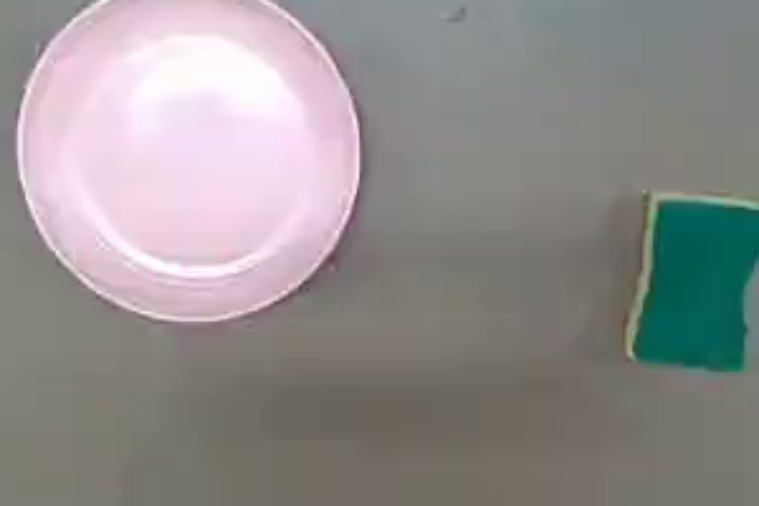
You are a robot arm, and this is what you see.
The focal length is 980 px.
> If a camera's view just spans the sponge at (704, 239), would the pink plate at (188, 130) at that same distance fit inside it too?
No
> For a close-range photo scan at the same distance, which of the sponge or the pink plate at (188, 130) would take more shots to cover completely?
The pink plate
